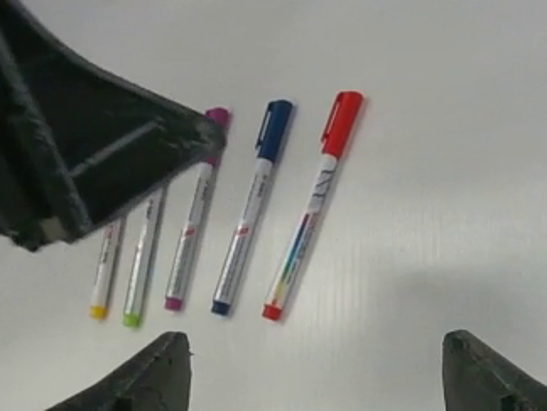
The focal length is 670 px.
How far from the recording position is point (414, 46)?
15.41 inches

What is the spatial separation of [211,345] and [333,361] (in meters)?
0.087

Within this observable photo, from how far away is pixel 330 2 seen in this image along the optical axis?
0.449 metres

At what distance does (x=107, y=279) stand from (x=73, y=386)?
0.077 metres

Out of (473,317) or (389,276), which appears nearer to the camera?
(473,317)

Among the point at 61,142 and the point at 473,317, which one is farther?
the point at 473,317

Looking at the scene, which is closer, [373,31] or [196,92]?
[373,31]

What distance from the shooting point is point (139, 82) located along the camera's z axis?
1.798 ft

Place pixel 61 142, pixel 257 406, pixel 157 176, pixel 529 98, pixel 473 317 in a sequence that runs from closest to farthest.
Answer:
pixel 61 142 < pixel 157 176 < pixel 473 317 < pixel 529 98 < pixel 257 406

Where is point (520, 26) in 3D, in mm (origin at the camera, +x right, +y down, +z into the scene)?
(131, -95, 353)

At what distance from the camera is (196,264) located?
43.0 centimetres

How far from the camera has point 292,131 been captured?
42.4cm

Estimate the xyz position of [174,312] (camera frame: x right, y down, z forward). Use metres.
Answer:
(-0.063, 0.069, 0.425)

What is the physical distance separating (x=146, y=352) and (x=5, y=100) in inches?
5.15

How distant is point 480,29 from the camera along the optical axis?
0.368m

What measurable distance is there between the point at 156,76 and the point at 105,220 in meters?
0.298

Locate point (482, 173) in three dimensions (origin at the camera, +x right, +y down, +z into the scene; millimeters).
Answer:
(106, -16, 333)

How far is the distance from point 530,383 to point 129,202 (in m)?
0.192

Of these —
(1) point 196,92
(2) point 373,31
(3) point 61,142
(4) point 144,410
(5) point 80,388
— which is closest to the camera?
(4) point 144,410

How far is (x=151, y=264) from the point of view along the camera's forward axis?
0.456 m

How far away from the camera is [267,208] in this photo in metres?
0.412

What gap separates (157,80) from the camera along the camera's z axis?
532 millimetres

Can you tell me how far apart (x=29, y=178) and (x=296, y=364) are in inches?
7.14
